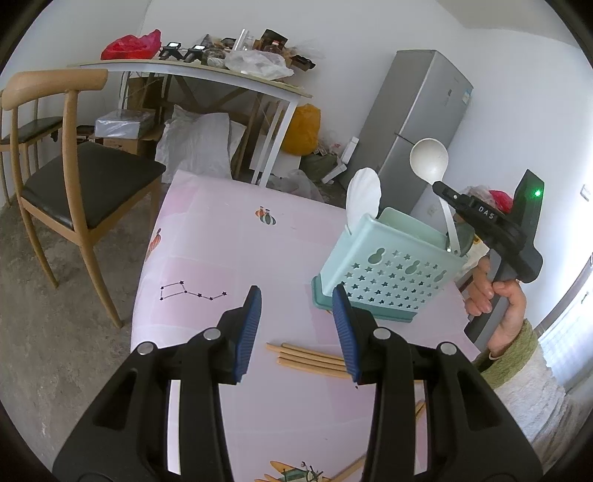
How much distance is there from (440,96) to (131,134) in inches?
85.40

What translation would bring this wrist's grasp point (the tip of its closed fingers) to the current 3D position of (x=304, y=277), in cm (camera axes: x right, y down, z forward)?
(0.9, 2.5, 19.7)

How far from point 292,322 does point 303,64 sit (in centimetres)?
196.1

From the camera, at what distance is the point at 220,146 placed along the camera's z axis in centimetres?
130.9

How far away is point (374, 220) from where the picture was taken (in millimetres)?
221

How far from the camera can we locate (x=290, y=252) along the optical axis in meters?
0.361

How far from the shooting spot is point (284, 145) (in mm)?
1612

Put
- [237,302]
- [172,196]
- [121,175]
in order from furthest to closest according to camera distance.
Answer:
[121,175] → [172,196] → [237,302]

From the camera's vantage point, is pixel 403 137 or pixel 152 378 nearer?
pixel 152 378

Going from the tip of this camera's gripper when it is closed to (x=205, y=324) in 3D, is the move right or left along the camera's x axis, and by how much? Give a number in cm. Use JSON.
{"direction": "left", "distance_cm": 9.6}

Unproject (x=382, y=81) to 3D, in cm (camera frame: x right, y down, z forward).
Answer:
(83.1, -151.8, 174.3)

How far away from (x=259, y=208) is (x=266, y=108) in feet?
4.834

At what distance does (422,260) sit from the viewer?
0.819ft

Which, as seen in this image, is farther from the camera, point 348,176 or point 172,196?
point 348,176

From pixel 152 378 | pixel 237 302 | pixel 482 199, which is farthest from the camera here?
pixel 482 199

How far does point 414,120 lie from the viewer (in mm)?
1478

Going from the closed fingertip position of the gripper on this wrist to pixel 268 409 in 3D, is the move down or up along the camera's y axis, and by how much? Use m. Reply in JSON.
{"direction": "down", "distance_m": 0.124}

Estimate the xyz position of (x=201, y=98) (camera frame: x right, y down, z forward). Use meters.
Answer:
(-0.785, -1.112, 1.485)

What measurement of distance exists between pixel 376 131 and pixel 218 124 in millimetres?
1360

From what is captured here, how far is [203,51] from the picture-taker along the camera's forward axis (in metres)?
0.851

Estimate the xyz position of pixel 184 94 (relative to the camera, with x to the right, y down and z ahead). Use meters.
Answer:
(-0.884, -1.104, 1.369)

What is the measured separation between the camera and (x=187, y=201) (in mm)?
363

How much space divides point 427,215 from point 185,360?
230.9cm

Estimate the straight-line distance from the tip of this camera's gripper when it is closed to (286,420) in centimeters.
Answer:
13.8

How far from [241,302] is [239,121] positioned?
150.1 cm

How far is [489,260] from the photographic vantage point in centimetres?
19.8

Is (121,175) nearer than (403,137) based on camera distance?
Yes
